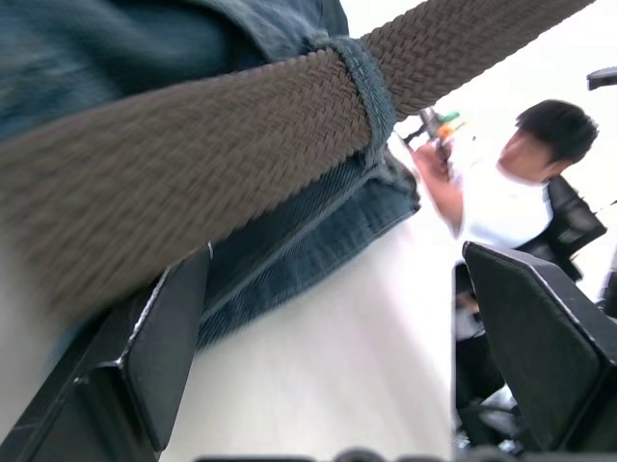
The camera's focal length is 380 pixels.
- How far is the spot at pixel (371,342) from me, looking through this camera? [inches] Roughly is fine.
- 8 inches
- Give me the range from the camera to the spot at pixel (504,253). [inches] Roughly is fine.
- 3 inches
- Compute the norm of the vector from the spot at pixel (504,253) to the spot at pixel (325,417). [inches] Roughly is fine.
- 4 inches
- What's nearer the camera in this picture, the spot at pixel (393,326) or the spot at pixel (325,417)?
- the spot at pixel (325,417)
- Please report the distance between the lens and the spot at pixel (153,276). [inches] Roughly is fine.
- 3 inches
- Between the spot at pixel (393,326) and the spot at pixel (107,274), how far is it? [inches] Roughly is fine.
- 8 inches
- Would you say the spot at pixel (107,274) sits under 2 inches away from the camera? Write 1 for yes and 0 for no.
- 0
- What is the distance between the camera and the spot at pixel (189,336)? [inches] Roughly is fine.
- 3 inches
